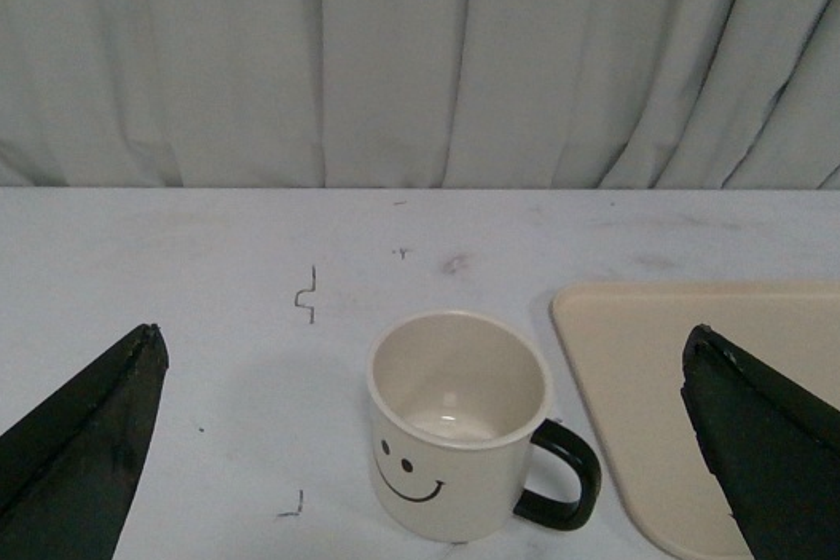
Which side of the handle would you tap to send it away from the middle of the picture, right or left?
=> left
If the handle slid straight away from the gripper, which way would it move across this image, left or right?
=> right
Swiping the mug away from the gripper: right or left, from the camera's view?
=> right
